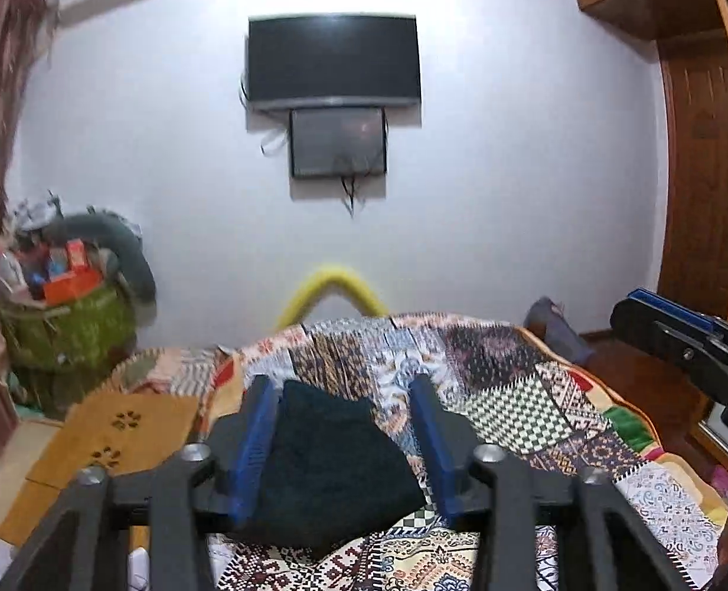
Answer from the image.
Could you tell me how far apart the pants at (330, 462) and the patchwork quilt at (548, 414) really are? 438 mm
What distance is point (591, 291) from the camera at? 1870 mm
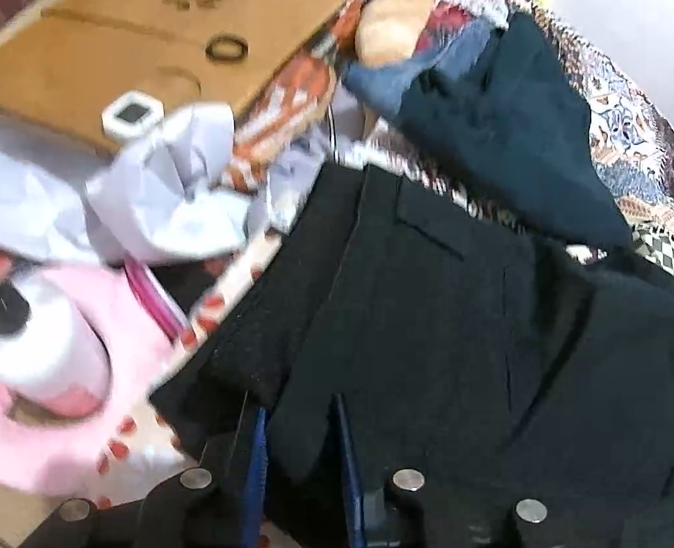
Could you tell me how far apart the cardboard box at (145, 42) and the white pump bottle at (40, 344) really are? 328 mm
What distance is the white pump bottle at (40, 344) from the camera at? 171 mm
